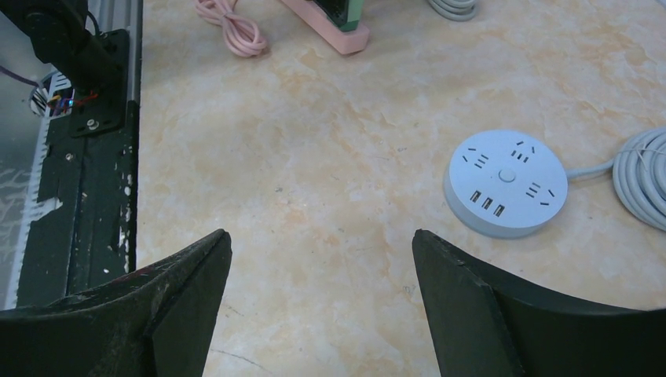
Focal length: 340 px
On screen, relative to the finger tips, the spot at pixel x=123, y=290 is lower.
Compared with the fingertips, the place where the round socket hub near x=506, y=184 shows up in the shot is higher.
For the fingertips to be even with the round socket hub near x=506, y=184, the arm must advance 13.0 cm.
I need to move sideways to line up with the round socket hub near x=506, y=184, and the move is 16.9 cm to the right.
